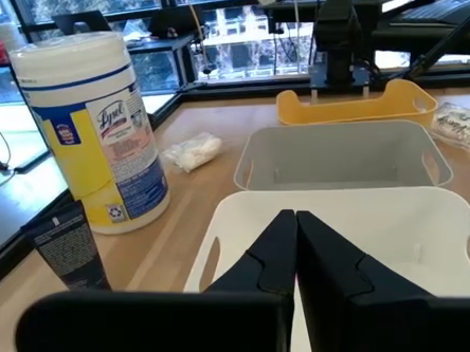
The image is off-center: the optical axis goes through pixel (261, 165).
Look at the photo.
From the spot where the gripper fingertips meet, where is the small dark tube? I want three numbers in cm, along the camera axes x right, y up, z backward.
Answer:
(-17.4, -3.8, -16.7)
